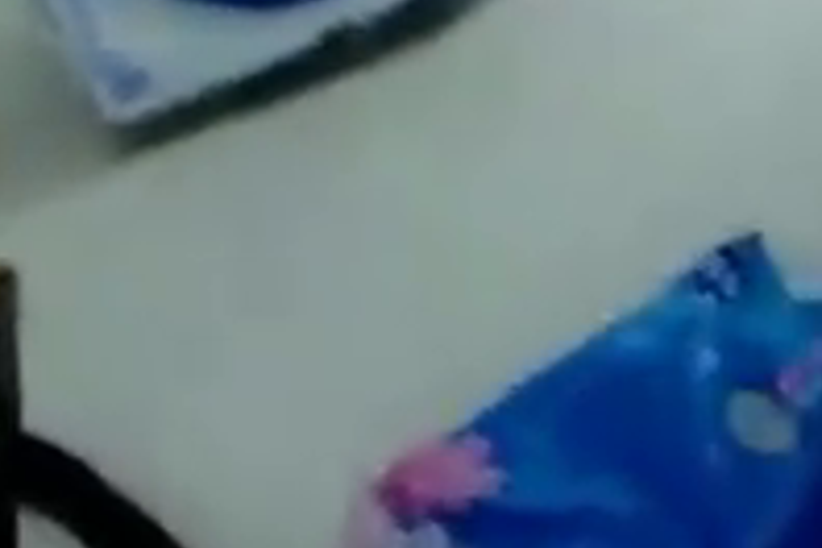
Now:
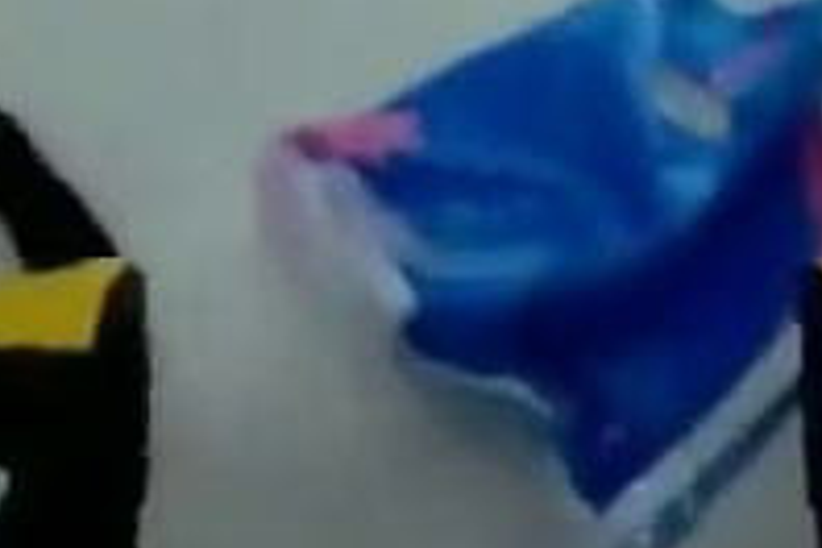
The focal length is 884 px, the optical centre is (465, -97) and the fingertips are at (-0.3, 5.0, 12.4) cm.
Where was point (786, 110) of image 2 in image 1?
out of view
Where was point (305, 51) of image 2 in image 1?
[374, 369]
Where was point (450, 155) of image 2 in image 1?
[530, 496]
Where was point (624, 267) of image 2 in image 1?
out of view
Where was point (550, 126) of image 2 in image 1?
[624, 454]
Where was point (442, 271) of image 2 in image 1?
out of view
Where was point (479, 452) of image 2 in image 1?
out of view
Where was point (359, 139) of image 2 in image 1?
[438, 483]
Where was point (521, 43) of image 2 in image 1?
[591, 357]
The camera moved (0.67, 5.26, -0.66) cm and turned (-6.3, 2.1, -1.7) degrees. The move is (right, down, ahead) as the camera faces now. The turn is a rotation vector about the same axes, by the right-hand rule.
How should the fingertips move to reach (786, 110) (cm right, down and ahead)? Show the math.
Match in image 1: out of view, so can't triangulate
Depth ≈ 17.8 cm
Right of the camera ≈ 6.9 cm
Down from the camera ≈ 4.4 cm
From the fingertips = (right, down, depth) - fingertips = (6.9, 4.4, 17.8) - (-0.3, 5.0, 12.4) = (7.2, -0.6, 5.4) cm
Is that point where the fingertips would close? no
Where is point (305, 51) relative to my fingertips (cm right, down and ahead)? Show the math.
Match in image 1: (374, 369)
Lens distortion: too large to triangulate
Depth ≈ 20.5 cm
Right of the camera = (x - centre x) × depth / focal length = (305 - 465) × 20.5 / 884 = -3.7 cm
Down from the camera = (y - centre y) × depth / focal length = (51 - (-97)) × 20.5 / 884 = 3.4 cm
From the fingertips = (right, down, depth) - fingertips = (-3.7, 3.4, 20.5) - (-0.3, 5.0, 12.4) = (-3.4, -1.6, 8.1) cm
Is that point where the fingertips would close? no
